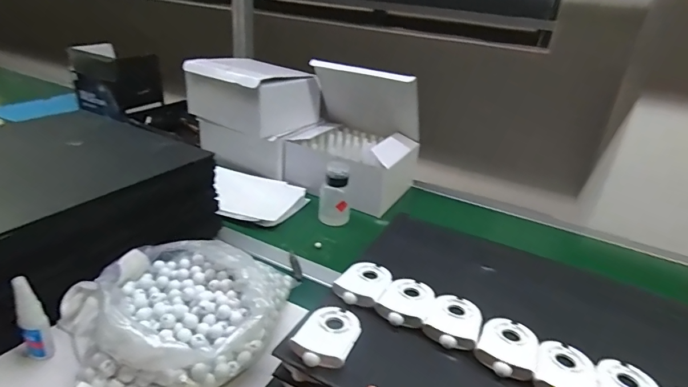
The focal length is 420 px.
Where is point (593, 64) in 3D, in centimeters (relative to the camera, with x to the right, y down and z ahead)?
(88.7, -45.9, 148.9)

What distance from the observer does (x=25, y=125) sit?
0.783m

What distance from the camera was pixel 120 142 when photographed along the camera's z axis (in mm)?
798

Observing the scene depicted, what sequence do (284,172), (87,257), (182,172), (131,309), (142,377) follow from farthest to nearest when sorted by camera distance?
(284,172) > (182,172) > (87,257) > (131,309) > (142,377)

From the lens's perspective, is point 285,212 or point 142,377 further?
point 285,212

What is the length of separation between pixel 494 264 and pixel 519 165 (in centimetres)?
142.2

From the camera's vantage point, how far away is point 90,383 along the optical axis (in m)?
0.424

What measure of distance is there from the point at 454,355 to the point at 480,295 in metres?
0.113

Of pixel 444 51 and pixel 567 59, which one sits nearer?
pixel 567 59

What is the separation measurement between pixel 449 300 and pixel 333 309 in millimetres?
146

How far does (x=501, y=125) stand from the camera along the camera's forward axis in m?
1.869

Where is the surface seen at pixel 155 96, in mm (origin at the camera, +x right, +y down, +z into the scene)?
(-596, -306, 1325)

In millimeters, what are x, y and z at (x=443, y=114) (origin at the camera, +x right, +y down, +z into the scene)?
(472, -375, 1988)

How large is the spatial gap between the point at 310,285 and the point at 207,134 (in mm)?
554

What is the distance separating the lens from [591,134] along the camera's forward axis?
161.1 centimetres

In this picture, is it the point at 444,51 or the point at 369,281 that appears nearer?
the point at 369,281

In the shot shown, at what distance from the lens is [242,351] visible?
0.481m

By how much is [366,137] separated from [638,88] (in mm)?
1004

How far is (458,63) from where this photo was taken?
184.1cm

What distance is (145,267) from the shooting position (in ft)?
1.941

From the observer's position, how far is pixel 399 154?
0.907 metres

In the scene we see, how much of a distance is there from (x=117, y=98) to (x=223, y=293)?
3.176 ft

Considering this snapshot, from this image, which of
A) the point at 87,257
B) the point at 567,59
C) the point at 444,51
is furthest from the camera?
the point at 444,51
